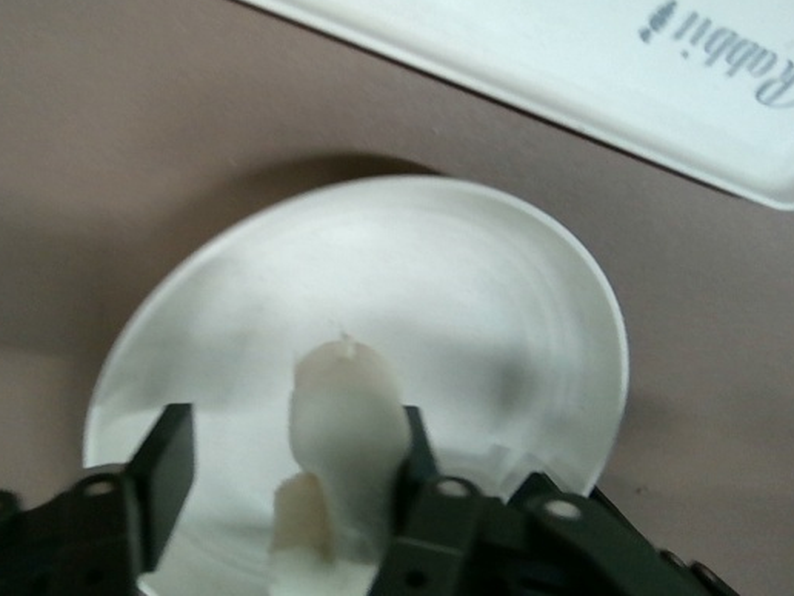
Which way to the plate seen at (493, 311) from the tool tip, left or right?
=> right
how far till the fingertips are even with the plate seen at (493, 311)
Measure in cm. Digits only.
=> 6
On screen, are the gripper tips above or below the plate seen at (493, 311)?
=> below
